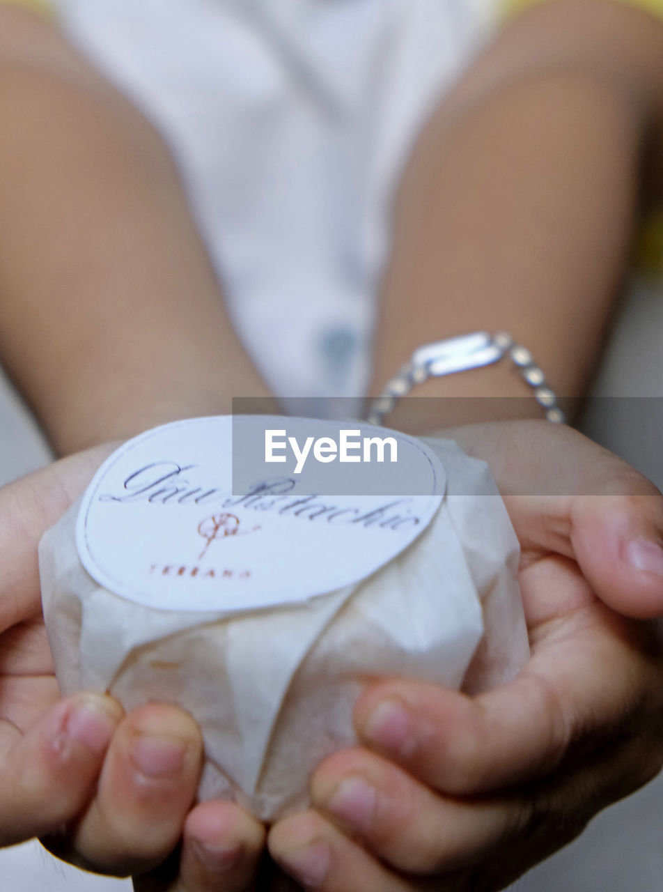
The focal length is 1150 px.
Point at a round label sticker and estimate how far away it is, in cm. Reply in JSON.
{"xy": [252, 509], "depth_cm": 19.6}
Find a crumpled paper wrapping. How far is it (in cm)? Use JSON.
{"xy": [299, 647], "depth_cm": 17.7}
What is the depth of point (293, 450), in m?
0.213
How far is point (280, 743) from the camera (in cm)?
18.4
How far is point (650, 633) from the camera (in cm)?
21.0
